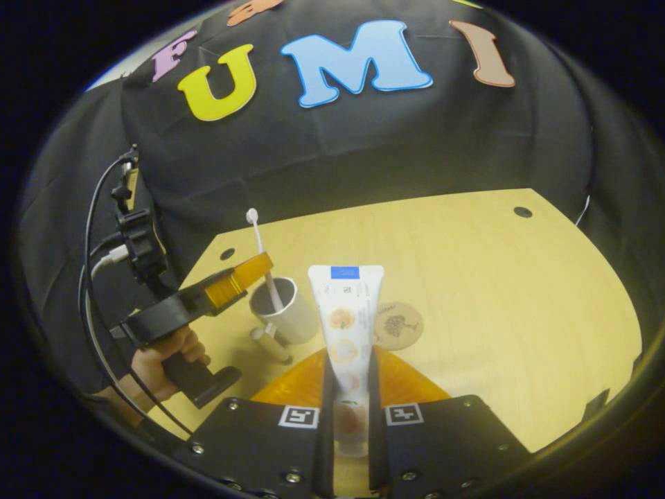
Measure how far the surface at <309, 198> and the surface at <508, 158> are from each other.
65.4 cm
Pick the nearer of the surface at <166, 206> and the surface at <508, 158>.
the surface at <508, 158>
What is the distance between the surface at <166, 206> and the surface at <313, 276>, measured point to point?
100.5 cm
